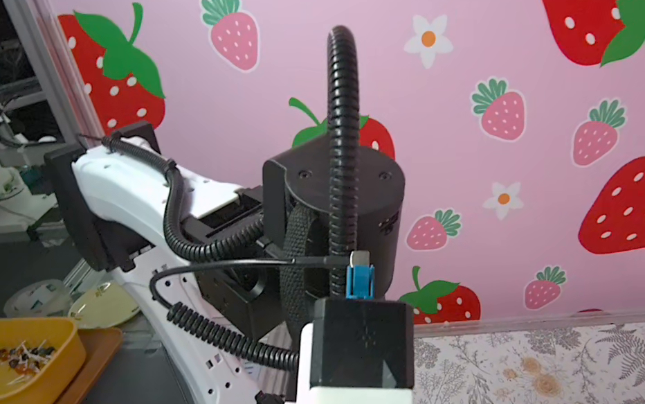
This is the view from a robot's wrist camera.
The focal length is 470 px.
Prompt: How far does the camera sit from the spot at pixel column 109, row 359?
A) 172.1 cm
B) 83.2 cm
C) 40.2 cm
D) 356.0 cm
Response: B

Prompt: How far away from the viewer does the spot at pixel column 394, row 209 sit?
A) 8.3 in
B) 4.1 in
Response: A

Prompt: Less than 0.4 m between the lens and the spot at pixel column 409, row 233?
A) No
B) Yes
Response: A

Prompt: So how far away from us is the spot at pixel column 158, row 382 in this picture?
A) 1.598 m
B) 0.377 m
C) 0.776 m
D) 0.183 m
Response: C

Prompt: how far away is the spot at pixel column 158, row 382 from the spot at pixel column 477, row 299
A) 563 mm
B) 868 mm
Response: A

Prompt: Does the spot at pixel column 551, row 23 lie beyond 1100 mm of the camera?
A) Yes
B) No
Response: B

